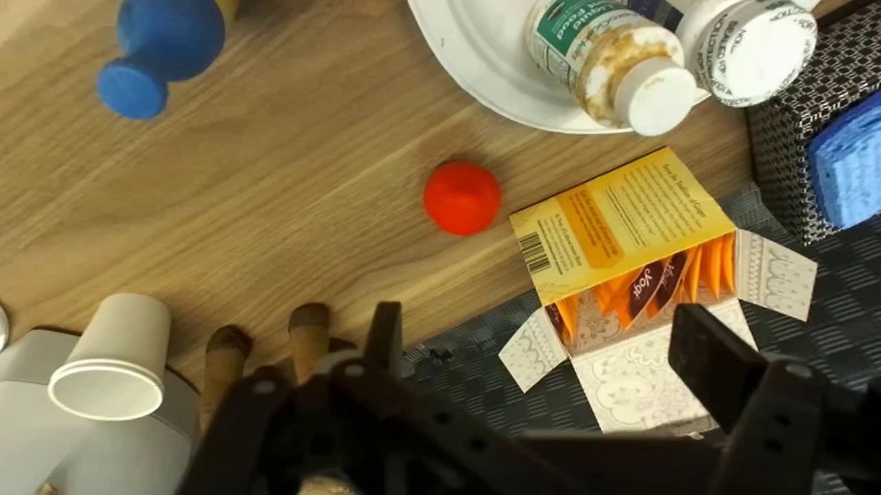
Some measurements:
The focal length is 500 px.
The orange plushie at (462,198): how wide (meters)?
0.045 m

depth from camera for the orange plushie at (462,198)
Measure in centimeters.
27.6 cm

